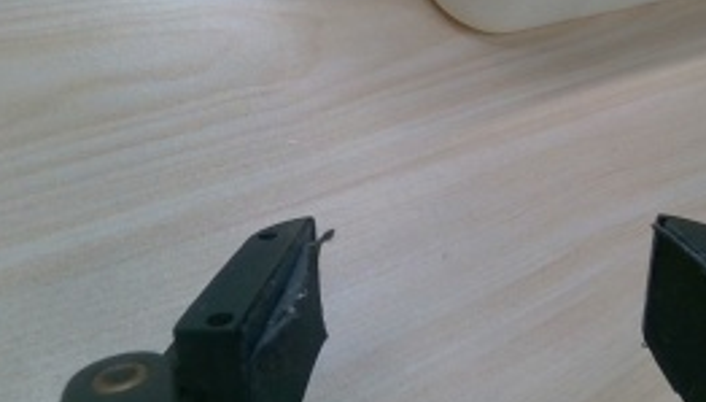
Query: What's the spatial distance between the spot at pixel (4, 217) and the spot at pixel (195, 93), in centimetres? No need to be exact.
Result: 6
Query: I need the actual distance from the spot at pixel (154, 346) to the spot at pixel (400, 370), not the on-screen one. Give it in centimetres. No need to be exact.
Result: 6
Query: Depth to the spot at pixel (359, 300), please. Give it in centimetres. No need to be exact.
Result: 16
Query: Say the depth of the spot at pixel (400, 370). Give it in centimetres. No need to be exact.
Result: 15
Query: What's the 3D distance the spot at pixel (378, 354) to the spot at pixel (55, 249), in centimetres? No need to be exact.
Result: 8
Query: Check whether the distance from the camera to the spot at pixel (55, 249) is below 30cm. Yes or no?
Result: yes
